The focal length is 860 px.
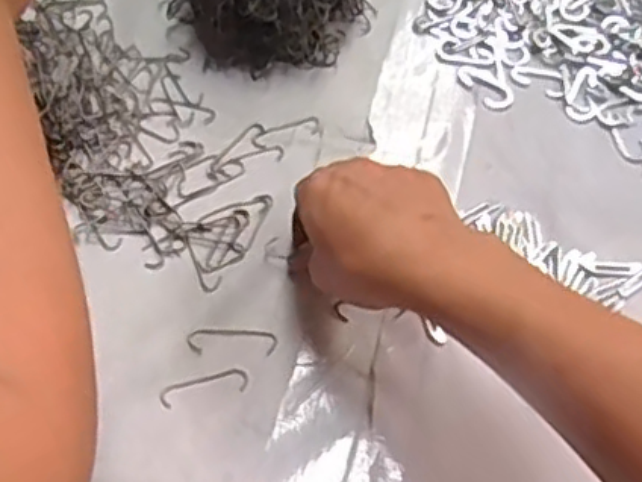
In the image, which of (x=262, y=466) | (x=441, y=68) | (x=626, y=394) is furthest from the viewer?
(x=441, y=68)

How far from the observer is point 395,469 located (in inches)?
15.90

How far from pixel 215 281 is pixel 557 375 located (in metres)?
0.201

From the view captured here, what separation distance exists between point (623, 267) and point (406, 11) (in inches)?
8.52

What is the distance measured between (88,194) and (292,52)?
0.148m

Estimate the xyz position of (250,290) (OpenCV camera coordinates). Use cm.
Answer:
(-3.7, 2.6, 45.0)

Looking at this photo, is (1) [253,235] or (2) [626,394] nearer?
(2) [626,394]

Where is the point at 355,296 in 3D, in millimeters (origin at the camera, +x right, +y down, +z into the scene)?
(15, 24, 376)

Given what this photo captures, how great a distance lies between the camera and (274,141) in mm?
502

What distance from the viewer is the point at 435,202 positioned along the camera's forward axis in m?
0.383

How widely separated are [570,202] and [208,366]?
0.731 feet

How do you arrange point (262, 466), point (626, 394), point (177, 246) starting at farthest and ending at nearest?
point (177, 246), point (262, 466), point (626, 394)

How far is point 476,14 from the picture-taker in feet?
1.814

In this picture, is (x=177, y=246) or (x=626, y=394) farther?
(x=177, y=246)

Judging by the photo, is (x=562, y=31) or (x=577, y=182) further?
(x=562, y=31)

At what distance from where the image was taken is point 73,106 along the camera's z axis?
50.4 centimetres

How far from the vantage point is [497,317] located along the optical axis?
325 millimetres

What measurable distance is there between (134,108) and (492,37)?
0.227m

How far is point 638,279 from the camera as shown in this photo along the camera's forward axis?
46.1 cm

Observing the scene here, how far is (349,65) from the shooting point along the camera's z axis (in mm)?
533

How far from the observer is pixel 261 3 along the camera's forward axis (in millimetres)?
493

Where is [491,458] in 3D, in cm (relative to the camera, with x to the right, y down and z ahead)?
(8.1, 10.3, 40.7)
